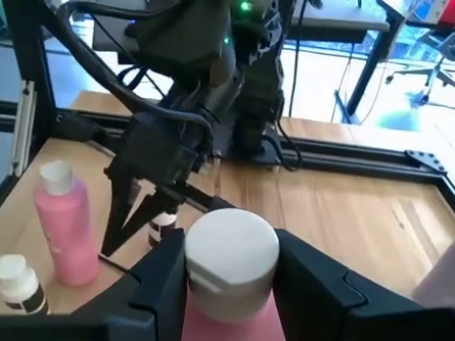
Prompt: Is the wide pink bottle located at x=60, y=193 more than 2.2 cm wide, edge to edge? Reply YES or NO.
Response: YES

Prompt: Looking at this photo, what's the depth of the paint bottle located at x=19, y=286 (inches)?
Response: The range from the camera to the paint bottle located at x=19, y=286 is 11.9 in.

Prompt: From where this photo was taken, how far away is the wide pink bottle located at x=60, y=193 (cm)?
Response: The range from the camera to the wide pink bottle located at x=60, y=193 is 30.8 cm.

